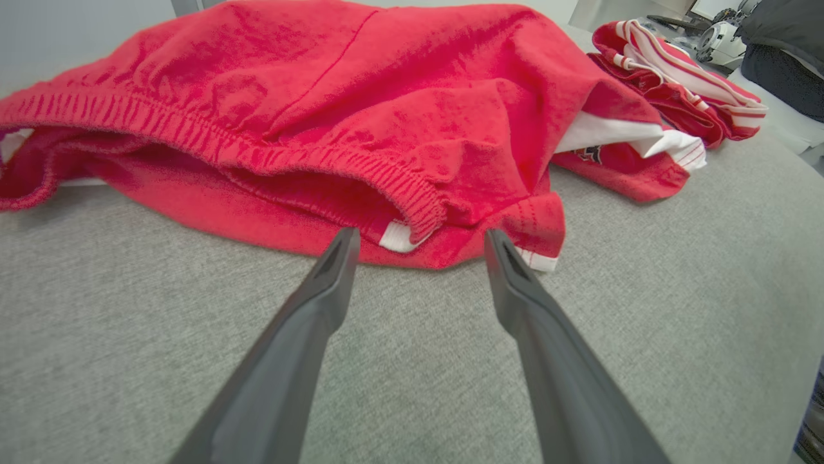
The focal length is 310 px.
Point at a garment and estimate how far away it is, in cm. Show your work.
Pixel: (713, 110)
Edge pixels: (593, 34), (752, 135)
Span in pixels = √((752 − 593)² + (135 − 34)²) = 188 px
Actual span ≈ 17.8 cm
Depth = focal length × actual span / span in pixels = 310 × 17.8 / 188 = 29.4 cm
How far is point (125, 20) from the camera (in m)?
0.430
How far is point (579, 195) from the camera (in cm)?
19.7
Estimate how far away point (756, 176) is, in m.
0.283
